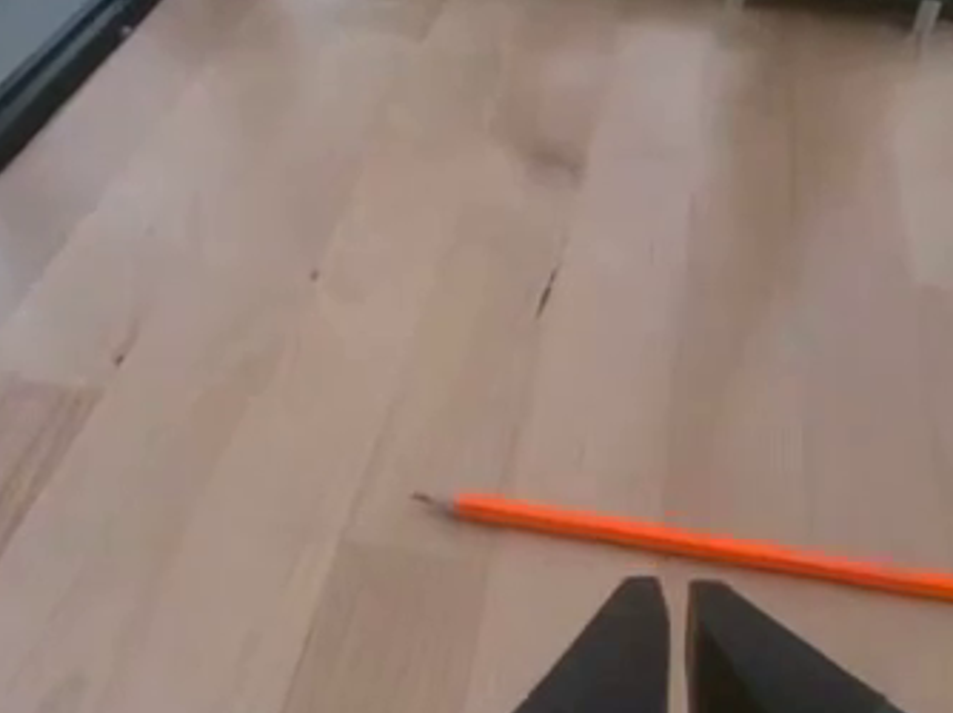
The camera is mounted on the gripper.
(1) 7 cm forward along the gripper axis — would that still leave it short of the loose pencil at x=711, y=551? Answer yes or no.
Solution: Yes
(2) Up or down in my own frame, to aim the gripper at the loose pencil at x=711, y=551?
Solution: Down
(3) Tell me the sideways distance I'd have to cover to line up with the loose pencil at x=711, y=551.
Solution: Right 2.4 cm
